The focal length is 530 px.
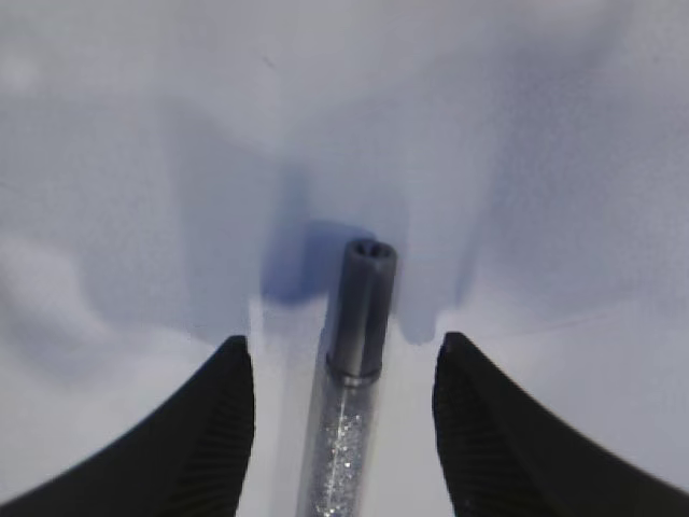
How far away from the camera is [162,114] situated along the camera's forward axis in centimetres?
11.3

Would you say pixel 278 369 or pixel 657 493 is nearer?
pixel 657 493

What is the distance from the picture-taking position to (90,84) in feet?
0.362

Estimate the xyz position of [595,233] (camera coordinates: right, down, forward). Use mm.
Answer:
(59, -1, 126)

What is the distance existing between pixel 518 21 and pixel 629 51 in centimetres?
2.5

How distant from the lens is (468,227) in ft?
0.407

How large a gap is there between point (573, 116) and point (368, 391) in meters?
0.078

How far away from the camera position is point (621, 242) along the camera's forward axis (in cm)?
12.7

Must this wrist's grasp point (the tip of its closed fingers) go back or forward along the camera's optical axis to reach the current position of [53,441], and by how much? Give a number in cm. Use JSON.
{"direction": "forward", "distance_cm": 2.2}

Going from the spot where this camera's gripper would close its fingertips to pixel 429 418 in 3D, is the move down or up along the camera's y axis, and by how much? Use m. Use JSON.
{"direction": "down", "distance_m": 0.024}

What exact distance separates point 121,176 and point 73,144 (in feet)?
0.037

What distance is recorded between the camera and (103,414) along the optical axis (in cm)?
14.1

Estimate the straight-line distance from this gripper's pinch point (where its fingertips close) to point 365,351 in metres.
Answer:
0.006

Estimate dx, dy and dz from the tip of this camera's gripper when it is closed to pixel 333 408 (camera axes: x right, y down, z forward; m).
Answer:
(-0.002, 0.016, 0.009)

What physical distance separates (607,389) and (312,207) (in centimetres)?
9.4

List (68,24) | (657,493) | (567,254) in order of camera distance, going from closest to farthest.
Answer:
(657,493) → (68,24) → (567,254)

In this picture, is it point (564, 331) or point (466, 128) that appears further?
point (564, 331)

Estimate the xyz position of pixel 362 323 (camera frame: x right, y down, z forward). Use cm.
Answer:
(0.3, 1.9, 11.9)

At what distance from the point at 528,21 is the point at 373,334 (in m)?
0.074

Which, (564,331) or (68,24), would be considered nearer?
(68,24)

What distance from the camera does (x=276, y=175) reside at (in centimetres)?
11.8

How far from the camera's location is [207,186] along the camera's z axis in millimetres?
119

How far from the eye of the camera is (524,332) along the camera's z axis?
135mm

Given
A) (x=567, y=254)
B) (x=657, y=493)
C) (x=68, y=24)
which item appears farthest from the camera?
(x=567, y=254)

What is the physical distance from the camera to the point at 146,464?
0.071 meters

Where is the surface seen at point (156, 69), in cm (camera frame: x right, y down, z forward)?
(-3.9, -3.5, 11.0)
